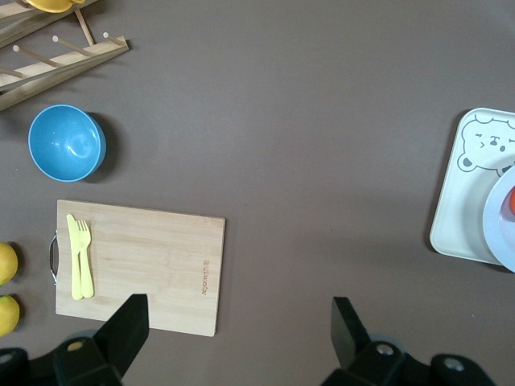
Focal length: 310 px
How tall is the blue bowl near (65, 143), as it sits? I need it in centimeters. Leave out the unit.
5.0

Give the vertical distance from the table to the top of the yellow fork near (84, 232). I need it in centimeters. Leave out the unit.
1.9

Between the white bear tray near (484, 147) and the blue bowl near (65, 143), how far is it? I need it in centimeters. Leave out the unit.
76.4

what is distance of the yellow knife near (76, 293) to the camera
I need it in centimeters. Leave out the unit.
61.3

